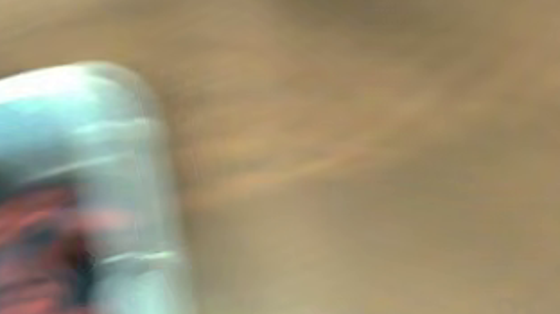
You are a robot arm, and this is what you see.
How distant is the surface at (496, 228) from the surface at (323, 207)?
Looks like 107 millimetres.

For this image, determine the depth of the surface at (323, 207).
It's about 373 millimetres away.

How far into the scene is the surface at (354, 67), counting from the camera?
Roughly 386 millimetres from the viewpoint.

Guess how far the surface at (399, 78) is from the lens.
The camera is 384 millimetres from the surface at (399, 78).

What's the camera depth reading for the surface at (160, 209)?
Close to 373 millimetres.

Along the viewing direction, how far away is the surface at (124, 293)?
366 millimetres or so.

